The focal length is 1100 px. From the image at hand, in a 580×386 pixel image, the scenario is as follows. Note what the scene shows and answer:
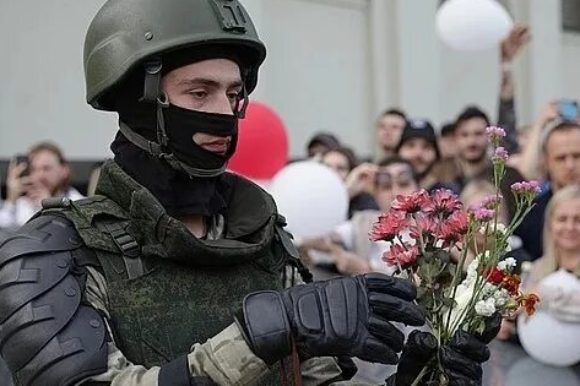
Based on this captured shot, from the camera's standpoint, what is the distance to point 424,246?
1.85 metres

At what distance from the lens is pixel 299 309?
5.61 feet

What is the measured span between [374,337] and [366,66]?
10479 mm

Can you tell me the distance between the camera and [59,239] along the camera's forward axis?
191 centimetres

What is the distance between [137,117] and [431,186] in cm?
378

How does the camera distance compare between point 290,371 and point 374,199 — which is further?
point 374,199

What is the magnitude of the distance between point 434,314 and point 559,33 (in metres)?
13.5

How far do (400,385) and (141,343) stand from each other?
0.47m

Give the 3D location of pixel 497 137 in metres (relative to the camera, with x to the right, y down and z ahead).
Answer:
(0.36, -0.10, 1.88)

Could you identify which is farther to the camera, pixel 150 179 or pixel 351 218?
pixel 351 218

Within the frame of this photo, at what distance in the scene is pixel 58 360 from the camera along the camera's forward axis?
1775 millimetres

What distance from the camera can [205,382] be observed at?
5.66 feet

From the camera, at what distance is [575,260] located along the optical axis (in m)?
4.20

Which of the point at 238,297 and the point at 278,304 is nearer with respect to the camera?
the point at 278,304

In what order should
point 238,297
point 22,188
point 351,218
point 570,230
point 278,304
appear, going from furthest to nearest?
point 22,188 → point 351,218 → point 570,230 → point 238,297 → point 278,304

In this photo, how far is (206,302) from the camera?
2.01 m

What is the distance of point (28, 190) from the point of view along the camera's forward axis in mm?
6337

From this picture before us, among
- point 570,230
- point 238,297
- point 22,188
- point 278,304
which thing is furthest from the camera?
point 22,188

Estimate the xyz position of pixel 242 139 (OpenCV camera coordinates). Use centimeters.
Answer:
(-23, -26, 525)

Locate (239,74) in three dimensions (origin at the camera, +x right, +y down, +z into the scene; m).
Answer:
(-0.10, -0.23, 2.10)

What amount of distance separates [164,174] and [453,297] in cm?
59

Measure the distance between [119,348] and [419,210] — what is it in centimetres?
58

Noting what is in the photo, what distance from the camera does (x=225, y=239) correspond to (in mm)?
2051
